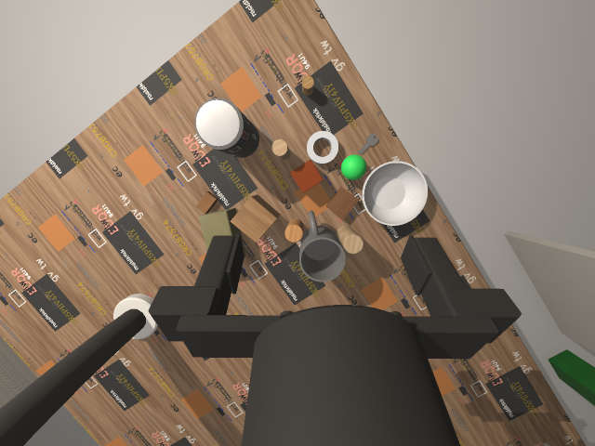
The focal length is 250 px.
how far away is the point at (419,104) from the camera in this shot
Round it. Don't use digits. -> One hundred twenty-eight centimetres
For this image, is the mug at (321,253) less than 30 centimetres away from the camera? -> No
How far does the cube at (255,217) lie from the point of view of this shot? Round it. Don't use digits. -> Forty-two centimetres
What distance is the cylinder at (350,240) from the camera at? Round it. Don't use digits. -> Thirty-eight centimetres
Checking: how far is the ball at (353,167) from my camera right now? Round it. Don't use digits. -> Forty-one centimetres
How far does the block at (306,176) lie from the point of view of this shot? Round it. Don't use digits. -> Forty-two centimetres
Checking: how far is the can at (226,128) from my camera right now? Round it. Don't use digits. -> Thirty-three centimetres
